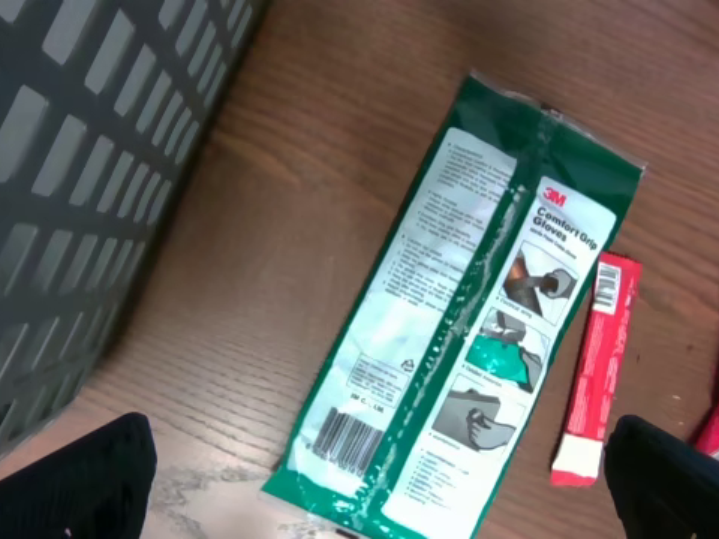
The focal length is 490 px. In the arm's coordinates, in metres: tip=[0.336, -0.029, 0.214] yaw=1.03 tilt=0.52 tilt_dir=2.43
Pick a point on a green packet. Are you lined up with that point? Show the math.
Green packet: pixel (411, 421)
Spot straight below the gripper: (343, 343)
Gap right in the image ≈ 0.043 m
Gap up in the image ≈ -0.049 m
Image right, in the arm's axes = (cos(yaw), sin(yaw)) = (cos(1.03), sin(1.03)) = (0.515, 0.857)
Image up, in the arm's axes = (-sin(yaw), cos(yaw)) = (-0.857, 0.515)
Move = gap right · image right + gap up · image up = 0.043 · (0.515, 0.857) + (-0.049) · (-0.857, 0.515) = (0.064, 0.012) m
New position = tip + move = (0.336, -0.029) + (0.064, 0.012) = (0.400, -0.017) m
Distance to move = √(0.064² + 0.012²) = 0.065 m
Lined up (within 0.02 m)? 0.065 ≥ 0.02, so no
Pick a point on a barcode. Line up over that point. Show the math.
Barcode: pixel (348, 440)
Spot straight below the gripper: (343, 343)
Gap right in the image ≈ 0.004 m
Gap up in the image ≈ -0.061 m
Image right, in the arm's axes = (cos(yaw), sin(yaw)) = (cos(1.03), sin(1.03)) = (0.515, 0.857)
Image up, in the arm's axes = (-sin(yaw), cos(yaw)) = (-0.857, 0.515)
Move = gap right · image right + gap up · image up = 0.004 · (0.515, 0.857) + (-0.061) · (-0.857, 0.515) = (0.054, -0.028) m
New position = tip + move = (0.336, -0.029) + (0.054, -0.028) = (0.390, -0.057) m
Distance to move = √(0.054² + (-0.028)²) = 0.061 m
Lined up before moving (within 0.02 m)? 0.061 ≥ 0.02, so no
